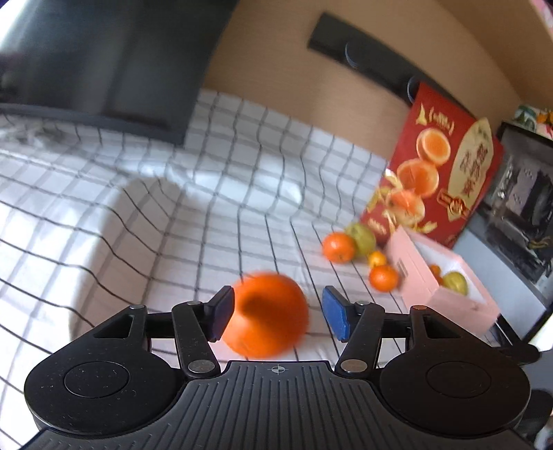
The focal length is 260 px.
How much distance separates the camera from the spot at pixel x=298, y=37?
The depth is 14.8in.
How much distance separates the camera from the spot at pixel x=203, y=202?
The depth is 14.9in.
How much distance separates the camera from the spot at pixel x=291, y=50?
The depth is 15.3in.
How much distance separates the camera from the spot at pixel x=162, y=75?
The depth is 10.5in.
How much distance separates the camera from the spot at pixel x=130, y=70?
The depth is 10.0in.
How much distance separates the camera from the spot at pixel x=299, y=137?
The depth is 18.7in.
